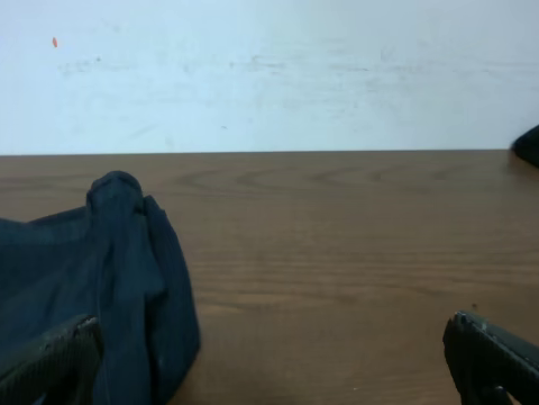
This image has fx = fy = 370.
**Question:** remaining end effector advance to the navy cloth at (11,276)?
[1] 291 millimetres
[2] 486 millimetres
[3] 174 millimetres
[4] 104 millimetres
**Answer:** 3

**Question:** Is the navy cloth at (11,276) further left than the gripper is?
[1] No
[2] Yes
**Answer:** 2

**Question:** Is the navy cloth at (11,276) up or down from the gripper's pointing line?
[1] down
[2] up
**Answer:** 1

